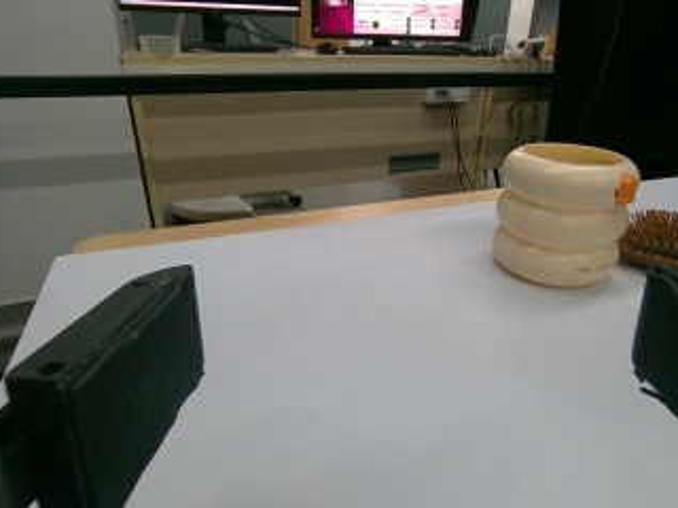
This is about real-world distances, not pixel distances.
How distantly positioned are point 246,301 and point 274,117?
3.950 feet

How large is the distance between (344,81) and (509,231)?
2.977ft

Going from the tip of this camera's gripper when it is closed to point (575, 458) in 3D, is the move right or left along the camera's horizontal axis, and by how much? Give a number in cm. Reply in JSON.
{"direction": "right", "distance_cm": 9.6}

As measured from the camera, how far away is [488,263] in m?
0.41

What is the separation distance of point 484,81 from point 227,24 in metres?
1.02

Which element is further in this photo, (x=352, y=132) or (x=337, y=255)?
(x=352, y=132)

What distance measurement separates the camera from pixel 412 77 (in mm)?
1212

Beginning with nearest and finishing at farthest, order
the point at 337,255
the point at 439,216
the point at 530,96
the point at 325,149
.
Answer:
the point at 337,255, the point at 439,216, the point at 325,149, the point at 530,96

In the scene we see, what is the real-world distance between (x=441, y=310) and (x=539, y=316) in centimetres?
7.1

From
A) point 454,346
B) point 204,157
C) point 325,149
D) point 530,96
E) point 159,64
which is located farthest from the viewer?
point 530,96

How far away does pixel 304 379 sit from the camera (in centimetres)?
26.7

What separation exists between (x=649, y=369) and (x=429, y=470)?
14.8 centimetres

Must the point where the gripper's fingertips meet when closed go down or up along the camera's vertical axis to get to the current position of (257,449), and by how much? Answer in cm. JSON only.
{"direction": "down", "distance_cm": 8.6}

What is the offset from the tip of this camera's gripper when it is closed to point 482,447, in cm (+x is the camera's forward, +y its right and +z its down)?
(10.7, 5.3, 8.7)

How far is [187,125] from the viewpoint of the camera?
4.537ft

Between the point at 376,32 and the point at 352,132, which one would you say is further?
the point at 376,32

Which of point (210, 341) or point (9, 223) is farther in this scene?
point (9, 223)

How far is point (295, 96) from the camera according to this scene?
1.44 meters

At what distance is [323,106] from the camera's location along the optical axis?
1.48 meters

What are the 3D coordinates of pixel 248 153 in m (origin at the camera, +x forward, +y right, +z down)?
(1.484, -0.284, -0.320)

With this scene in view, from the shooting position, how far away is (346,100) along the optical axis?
1495 mm

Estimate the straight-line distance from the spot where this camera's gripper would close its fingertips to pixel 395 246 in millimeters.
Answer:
327

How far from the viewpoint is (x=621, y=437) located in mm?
223

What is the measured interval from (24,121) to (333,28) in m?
1.06

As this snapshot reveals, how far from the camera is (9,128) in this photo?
122.4 cm

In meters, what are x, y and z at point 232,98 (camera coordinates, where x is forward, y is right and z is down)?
(1.384, -0.315, -0.462)

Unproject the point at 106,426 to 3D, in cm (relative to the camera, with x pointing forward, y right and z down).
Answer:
(6.5, -3.2, 2.4)
